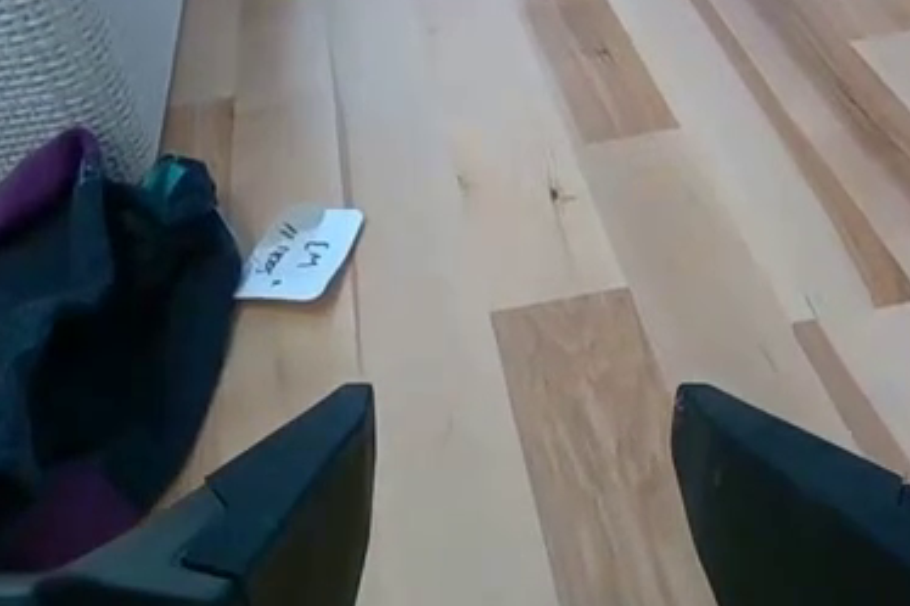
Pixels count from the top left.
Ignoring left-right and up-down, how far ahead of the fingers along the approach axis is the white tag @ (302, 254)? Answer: About 6.7 in.
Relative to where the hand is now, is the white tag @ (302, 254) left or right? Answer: I'm going with left.
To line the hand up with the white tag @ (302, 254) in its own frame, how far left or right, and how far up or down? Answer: Move the gripper 2.5 in to the left and 1.1 in down.
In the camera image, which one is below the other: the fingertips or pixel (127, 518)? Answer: In the camera image, pixel (127, 518) is below the fingertips.
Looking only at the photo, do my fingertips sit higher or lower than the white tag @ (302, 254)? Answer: In the photo, the fingertips appear lower than the white tag @ (302, 254).
